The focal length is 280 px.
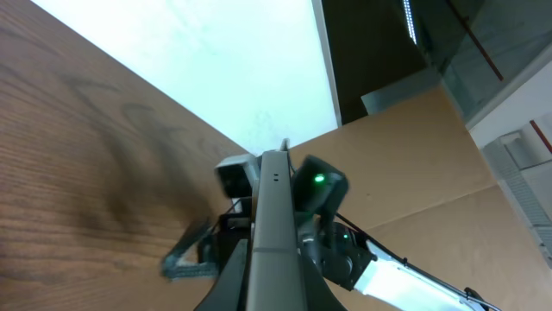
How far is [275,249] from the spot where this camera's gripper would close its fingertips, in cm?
2.0

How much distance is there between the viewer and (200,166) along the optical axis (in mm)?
650

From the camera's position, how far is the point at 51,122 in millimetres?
323

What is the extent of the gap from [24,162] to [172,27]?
30.1 cm

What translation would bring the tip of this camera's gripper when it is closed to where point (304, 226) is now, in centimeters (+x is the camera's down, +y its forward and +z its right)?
(3.1, 16.4, 2.6)

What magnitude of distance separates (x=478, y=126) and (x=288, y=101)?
1.946 meters

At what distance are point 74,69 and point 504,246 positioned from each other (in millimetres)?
1177

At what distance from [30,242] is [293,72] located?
1.920ft

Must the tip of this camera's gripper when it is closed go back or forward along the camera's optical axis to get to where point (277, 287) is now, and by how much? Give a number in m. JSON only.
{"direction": "back", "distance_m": 0.029}

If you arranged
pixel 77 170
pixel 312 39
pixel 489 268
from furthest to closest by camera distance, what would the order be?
pixel 489 268 → pixel 312 39 → pixel 77 170

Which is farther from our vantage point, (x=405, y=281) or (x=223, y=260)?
(x=405, y=281)

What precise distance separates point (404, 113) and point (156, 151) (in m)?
0.901

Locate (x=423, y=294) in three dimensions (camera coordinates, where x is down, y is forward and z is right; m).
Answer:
(0.176, 0.356, 0.187)

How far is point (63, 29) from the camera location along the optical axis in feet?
1.297

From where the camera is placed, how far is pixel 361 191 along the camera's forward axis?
103.0 centimetres

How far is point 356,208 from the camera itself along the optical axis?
1.023 meters

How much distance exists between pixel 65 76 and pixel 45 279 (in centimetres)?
25.6

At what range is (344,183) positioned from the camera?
0.358 m

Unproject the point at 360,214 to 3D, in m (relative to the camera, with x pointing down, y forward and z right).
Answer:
(0.211, 1.016, 0.296)

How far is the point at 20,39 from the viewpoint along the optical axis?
0.325m

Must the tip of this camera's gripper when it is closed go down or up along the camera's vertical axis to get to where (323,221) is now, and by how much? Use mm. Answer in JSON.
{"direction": "down", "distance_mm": 49}

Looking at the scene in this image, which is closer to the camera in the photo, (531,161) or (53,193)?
(53,193)

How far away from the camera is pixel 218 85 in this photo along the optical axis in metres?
0.647

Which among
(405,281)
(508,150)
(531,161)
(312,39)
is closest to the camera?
(405,281)

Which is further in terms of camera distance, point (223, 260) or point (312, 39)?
point (312, 39)

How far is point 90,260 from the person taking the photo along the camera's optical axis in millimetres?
304

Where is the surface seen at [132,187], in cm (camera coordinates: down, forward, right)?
(4.6, 41.0, -21.4)
